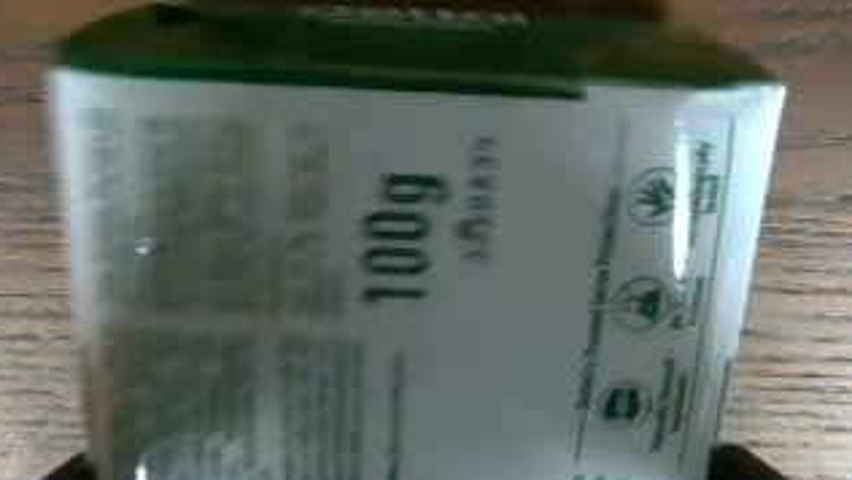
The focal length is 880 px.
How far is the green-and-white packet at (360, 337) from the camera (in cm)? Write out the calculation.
Physical size ≈ 5.4 cm
Edges: (79, 337), (737, 337)
Apparent size = 737 - 79 = 658 px
Depth = focal length * physical size / apparent size = 880 * 5.4 / 658 = 7.2 cm
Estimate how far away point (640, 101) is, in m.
0.063
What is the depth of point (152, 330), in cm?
6.9
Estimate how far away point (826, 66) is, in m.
0.090
